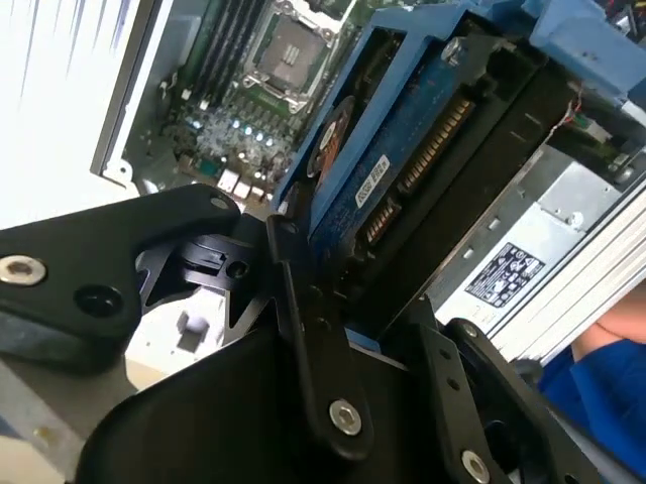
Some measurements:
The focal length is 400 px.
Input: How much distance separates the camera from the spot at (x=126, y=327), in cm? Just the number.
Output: 7
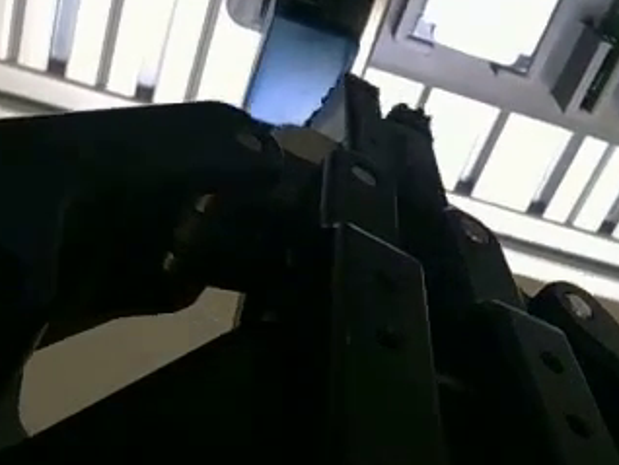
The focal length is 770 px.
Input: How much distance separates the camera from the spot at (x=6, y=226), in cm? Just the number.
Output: 8
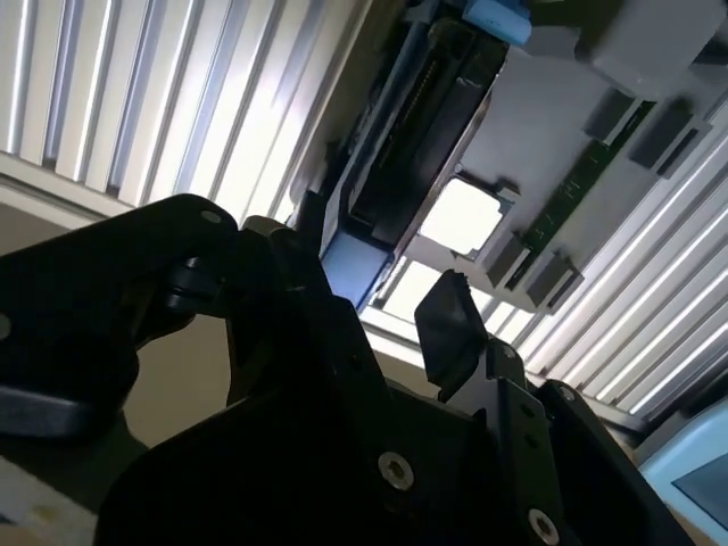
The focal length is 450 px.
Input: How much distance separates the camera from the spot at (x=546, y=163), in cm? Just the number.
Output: 28
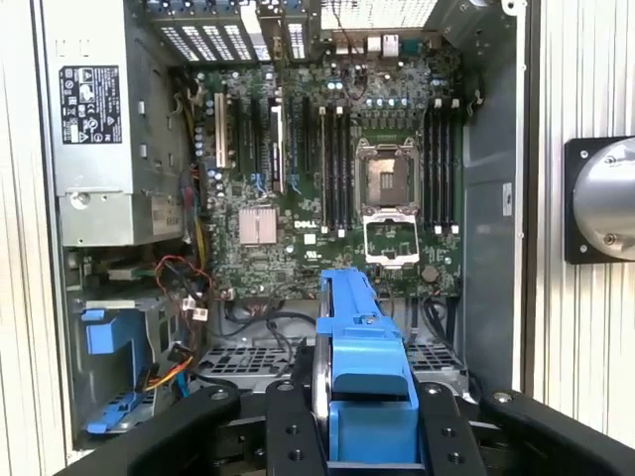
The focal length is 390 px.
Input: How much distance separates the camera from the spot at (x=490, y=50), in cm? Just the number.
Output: 39
